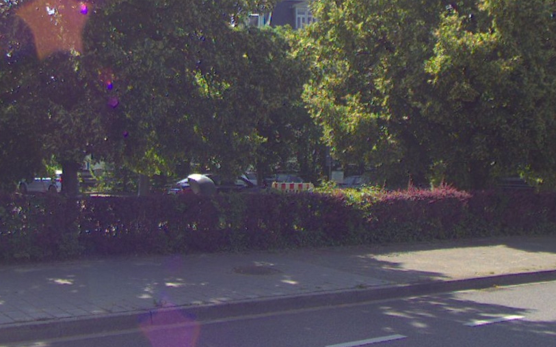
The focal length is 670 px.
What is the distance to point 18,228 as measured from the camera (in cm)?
889

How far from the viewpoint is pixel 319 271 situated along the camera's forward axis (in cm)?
955

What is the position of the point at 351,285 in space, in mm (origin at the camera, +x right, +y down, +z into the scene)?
(871, 1350, 8799)

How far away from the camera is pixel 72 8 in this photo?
9.69 metres

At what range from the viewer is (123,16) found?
12.1 meters

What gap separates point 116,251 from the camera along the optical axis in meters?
9.94

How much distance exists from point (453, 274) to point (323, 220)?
3175mm

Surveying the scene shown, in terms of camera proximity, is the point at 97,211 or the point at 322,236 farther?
the point at 322,236

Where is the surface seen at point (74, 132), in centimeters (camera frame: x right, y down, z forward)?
(-306, -59, 981)

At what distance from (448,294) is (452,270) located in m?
1.28

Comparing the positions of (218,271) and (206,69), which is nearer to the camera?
(218,271)

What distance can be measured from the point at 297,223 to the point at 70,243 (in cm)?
469

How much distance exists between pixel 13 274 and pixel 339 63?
14587 mm

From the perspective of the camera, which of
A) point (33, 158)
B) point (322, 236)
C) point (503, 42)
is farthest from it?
point (503, 42)

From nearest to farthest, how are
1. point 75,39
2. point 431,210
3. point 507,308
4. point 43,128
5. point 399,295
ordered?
point 507,308 < point 399,295 < point 75,39 < point 43,128 < point 431,210

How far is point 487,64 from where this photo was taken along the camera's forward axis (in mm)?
15796

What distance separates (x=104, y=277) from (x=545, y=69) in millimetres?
13428

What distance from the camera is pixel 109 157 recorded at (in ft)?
42.2

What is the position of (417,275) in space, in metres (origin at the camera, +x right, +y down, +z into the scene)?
(1.84, 1.34, 9.82)

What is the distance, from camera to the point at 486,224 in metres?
16.4

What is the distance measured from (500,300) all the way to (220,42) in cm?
604

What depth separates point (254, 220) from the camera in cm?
1178
